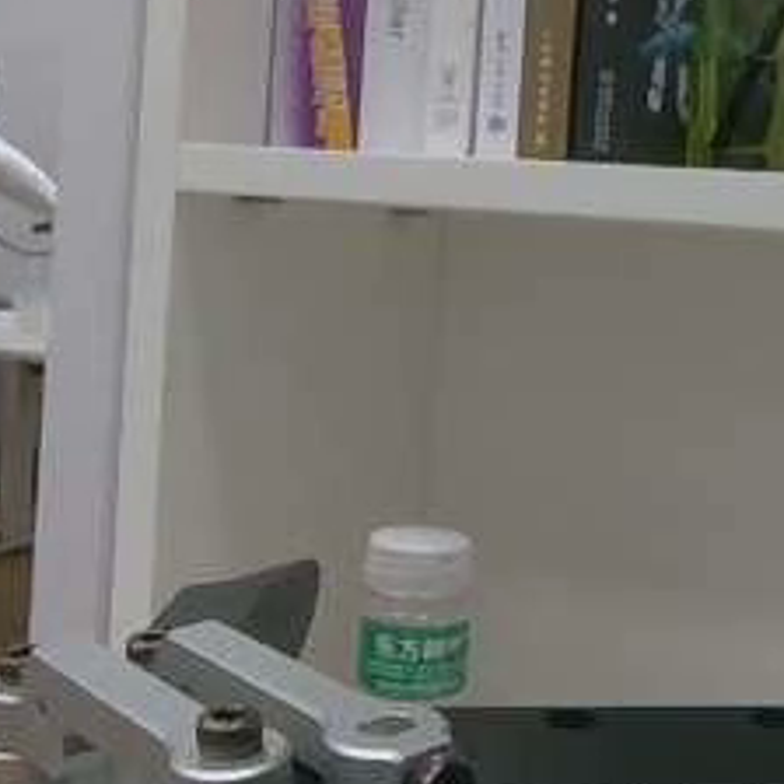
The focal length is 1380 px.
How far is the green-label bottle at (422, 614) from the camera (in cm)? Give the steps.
True size ≈ 3.9 cm
Edge pixels: (365, 614), (470, 614)
Size in pixels = 470 − 365 = 105 px
Distance = focal length × true size / size in pixels = 1380 × 3.9 / 105 = 51.3 cm
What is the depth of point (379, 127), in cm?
55.3
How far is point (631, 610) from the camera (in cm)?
70.4
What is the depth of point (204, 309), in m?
0.541
